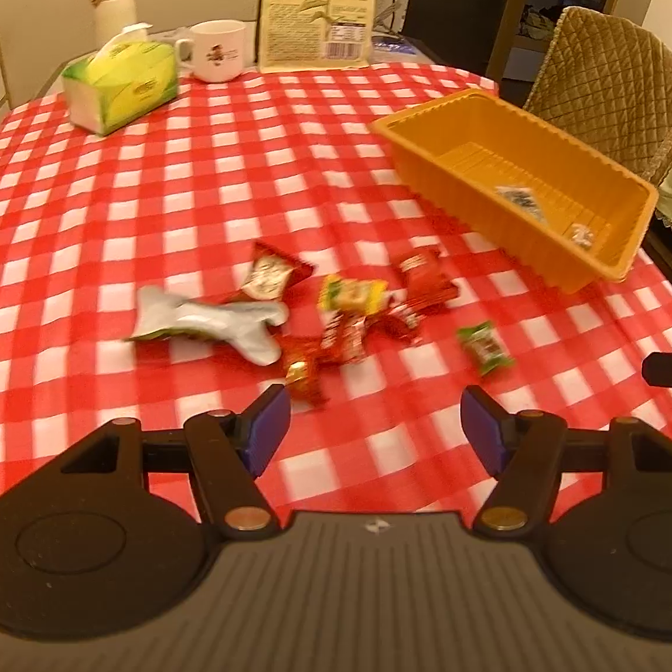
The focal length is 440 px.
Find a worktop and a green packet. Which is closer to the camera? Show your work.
Worktop: at (95, 221), depth ≈ 34.5 cm
Green packet: at (483, 348), depth ≈ 30.9 cm
Comparison: 30.9 < 34.5
Closer to the camera: green packet
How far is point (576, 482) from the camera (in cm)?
25.5
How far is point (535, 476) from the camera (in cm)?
7.1
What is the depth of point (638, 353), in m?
0.345
